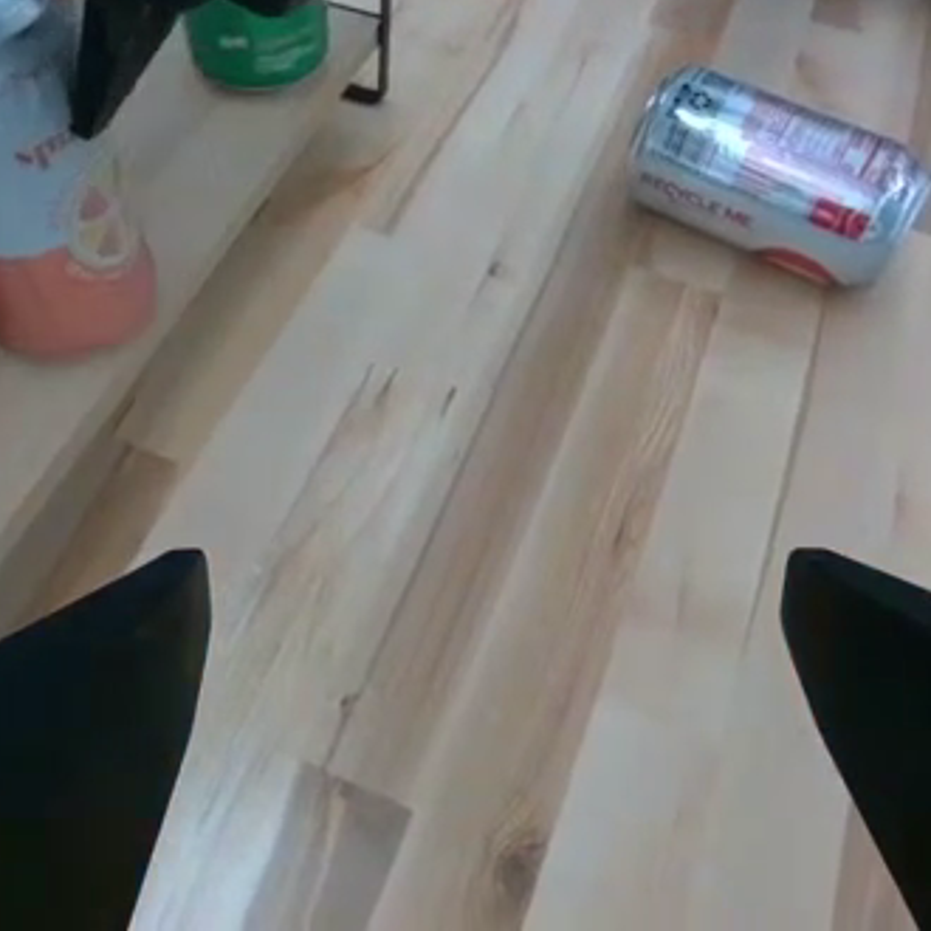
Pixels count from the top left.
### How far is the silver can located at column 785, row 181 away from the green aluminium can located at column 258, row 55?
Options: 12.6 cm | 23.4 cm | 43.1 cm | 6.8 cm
23.4 cm

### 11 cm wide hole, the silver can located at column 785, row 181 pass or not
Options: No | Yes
Yes

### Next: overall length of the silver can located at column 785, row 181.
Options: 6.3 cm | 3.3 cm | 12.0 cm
12.0 cm

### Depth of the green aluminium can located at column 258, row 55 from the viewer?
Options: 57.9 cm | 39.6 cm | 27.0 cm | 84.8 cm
39.6 cm

